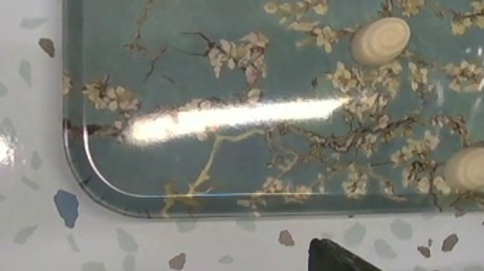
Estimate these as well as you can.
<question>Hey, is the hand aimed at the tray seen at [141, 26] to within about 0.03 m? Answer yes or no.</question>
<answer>No</answer>
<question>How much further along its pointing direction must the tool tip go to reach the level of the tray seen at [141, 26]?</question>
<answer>0.188 m</answer>
